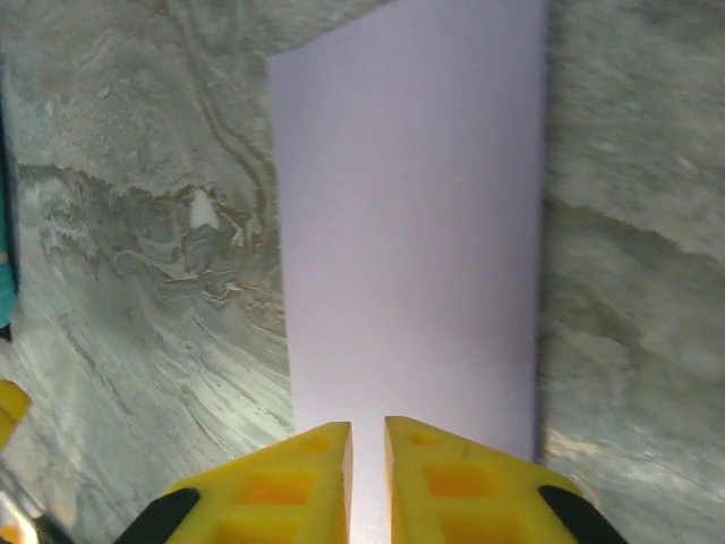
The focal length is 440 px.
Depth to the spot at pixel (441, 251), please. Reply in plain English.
The camera is 12.8 cm from the spot at pixel (441, 251).
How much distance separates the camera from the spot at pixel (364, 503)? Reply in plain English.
Around 16.3 cm.
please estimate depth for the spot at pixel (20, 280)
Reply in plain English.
It's 38.8 cm away.
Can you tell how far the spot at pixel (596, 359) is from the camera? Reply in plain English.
I'd say 10.6 cm.
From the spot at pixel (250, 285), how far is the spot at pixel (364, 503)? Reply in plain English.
It's about 9.6 cm.
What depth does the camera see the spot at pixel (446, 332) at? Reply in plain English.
Depth: 13.0 cm.
